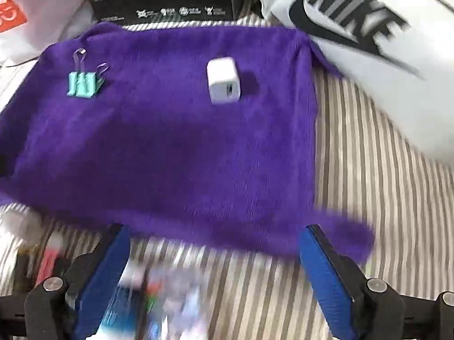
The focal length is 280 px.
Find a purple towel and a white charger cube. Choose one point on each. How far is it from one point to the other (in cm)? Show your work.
Purple towel: at (144, 155), depth: about 23.6 cm
White charger cube: at (222, 75), depth: about 23.4 cm
Gap across the image: about 9.6 cm
Depth gap = 23.6 - 23.4 = 0.2 cm
Distance = sqrt(gap across the image^2 + depth gap^2) = sqrt(9.6^2 + 0.2^2) = 9.6 cm
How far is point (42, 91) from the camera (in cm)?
30.0
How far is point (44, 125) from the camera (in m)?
0.277
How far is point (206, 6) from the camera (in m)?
0.320
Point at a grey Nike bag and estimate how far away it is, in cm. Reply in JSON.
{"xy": [427, 5], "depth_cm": 13.2}
